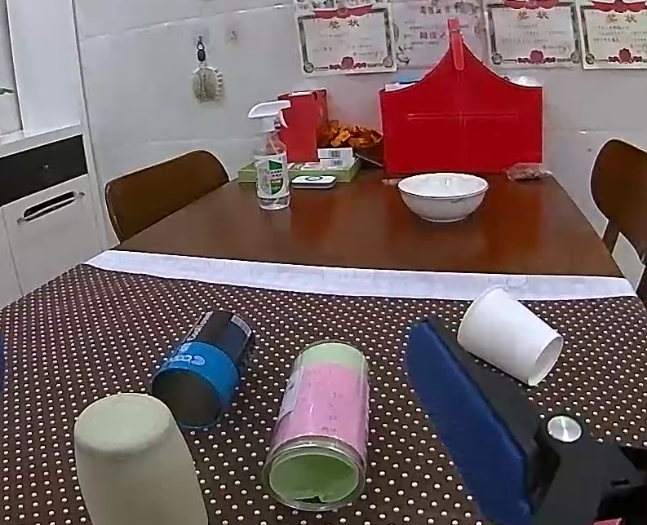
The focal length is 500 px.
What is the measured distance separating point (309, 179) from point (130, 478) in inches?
38.95

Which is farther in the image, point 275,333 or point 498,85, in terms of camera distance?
point 498,85

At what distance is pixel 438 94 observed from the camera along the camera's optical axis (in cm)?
114.8

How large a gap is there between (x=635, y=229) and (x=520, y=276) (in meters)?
0.485

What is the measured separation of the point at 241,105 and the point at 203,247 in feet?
2.649

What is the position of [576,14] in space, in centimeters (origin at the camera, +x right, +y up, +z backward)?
(74.7, 63.2, -115.3)

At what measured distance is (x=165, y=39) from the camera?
57.71 inches

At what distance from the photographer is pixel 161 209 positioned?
1.118m

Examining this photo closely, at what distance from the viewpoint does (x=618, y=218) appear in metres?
1.022

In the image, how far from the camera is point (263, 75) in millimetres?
1441

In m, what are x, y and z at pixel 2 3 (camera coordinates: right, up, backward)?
(-1.237, 1.014, -1.493)

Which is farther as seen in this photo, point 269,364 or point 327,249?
point 327,249

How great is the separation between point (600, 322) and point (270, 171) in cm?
69.5

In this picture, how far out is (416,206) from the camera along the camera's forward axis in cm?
88.5

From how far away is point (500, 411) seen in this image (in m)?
0.093

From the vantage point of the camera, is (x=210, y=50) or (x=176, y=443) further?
(x=210, y=50)

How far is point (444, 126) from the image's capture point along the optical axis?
1.177 m

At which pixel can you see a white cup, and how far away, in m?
[511, 335], 0.442 m

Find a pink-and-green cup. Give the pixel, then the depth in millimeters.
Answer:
(321, 422), 330 millimeters
